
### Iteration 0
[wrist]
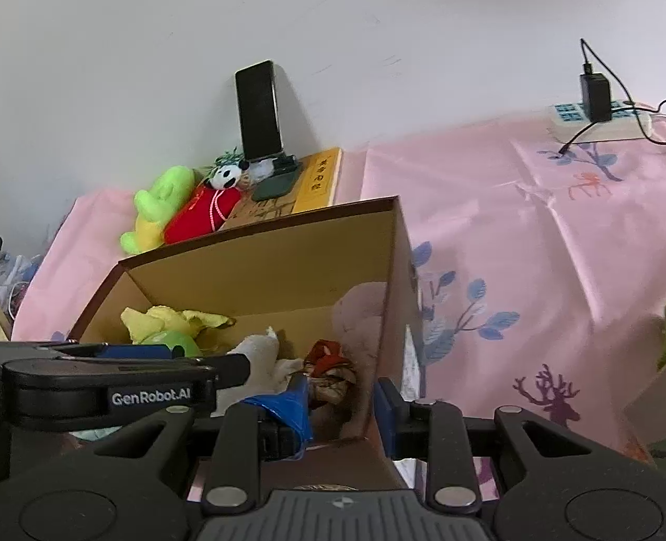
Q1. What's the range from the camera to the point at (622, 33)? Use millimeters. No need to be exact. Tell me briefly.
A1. 427 mm from the camera.

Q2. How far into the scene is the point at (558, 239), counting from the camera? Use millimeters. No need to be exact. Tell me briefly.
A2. Somewhere near 348 mm.

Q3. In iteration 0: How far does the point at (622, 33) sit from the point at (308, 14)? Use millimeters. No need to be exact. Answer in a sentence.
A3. I'd say 529 mm.

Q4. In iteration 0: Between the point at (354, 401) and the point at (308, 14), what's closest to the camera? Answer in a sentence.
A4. The point at (354, 401) is closer to the camera.


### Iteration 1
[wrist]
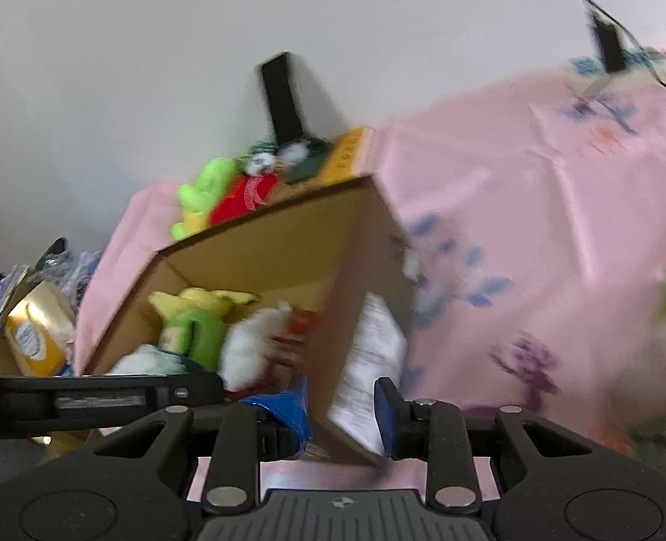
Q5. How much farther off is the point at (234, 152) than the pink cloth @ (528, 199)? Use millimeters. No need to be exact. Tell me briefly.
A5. 421 mm farther.

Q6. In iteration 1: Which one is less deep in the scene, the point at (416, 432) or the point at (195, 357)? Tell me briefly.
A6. The point at (416, 432), by the look of it.


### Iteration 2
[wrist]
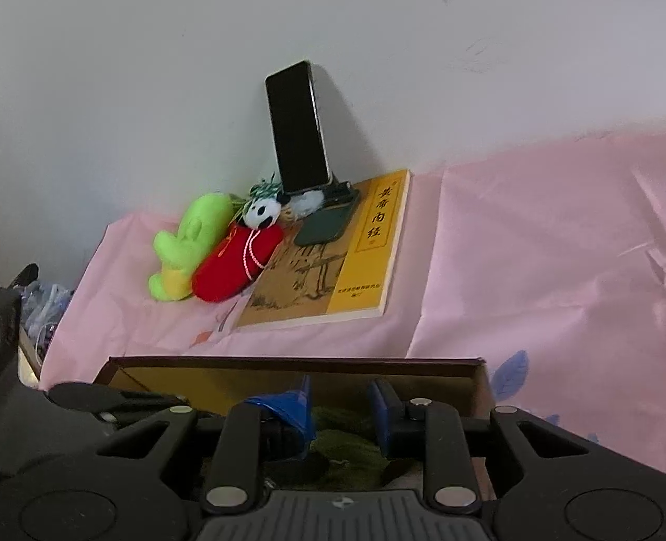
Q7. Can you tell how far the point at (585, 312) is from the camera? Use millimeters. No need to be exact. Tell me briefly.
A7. Depth: 249 mm.

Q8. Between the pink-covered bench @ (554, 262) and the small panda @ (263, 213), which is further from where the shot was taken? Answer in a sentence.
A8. The small panda, it's more distant.

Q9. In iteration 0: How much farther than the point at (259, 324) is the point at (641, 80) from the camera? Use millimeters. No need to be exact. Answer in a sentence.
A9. The point at (641, 80) is farther by 61 mm.

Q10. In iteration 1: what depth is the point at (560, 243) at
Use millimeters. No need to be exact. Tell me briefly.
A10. Roughly 294 mm from the viewpoint.


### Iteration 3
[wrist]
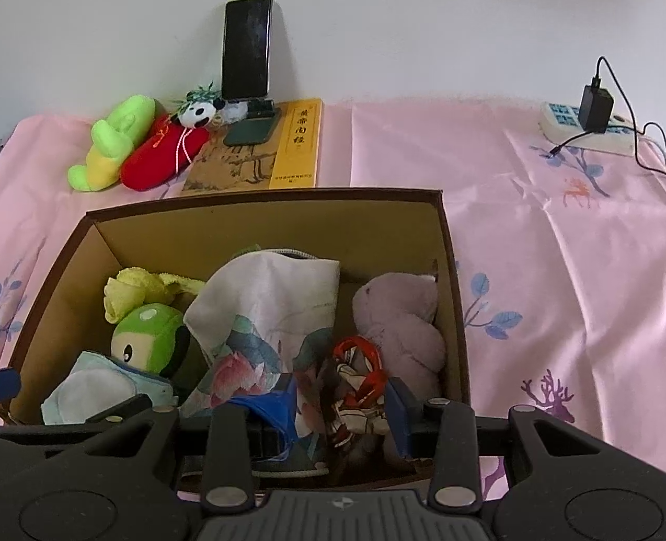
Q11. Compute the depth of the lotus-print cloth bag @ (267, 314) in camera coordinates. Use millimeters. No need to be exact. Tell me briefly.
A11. About 233 mm.

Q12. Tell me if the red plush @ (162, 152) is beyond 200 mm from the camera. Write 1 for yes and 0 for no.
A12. 1

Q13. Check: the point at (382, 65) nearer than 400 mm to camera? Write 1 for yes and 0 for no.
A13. 0

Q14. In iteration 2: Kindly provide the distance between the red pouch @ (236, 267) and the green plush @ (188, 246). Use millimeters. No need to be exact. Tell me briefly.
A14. About 86 mm, straight-line.

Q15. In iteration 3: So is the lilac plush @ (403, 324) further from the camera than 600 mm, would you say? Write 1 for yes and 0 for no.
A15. 0

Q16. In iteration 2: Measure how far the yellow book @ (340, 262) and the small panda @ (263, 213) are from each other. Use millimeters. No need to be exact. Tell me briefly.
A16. Roughly 136 mm.

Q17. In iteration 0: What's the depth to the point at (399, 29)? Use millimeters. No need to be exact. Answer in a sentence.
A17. It's roughly 520 mm from the lens.

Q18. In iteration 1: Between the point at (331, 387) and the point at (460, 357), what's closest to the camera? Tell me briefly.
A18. The point at (331, 387), I think.

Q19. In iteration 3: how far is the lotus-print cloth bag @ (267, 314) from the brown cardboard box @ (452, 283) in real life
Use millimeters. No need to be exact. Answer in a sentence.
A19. The distance is about 115 mm.

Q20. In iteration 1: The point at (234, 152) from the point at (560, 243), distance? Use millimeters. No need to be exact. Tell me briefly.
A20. Close to 661 mm.

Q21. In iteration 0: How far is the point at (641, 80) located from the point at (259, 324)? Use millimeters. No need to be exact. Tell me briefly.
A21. Close to 740 mm.

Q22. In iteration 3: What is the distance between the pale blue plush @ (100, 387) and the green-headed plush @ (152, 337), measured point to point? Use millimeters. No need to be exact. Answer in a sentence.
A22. My estimate is 56 mm.

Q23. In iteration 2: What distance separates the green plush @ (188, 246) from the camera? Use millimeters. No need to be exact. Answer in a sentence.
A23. The camera is 534 mm from the green plush @ (188, 246).

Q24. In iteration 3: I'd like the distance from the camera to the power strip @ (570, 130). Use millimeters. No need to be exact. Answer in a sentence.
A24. The depth is 480 mm.

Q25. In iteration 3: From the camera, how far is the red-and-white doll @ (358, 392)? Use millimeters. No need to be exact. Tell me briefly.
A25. Approximately 225 mm.

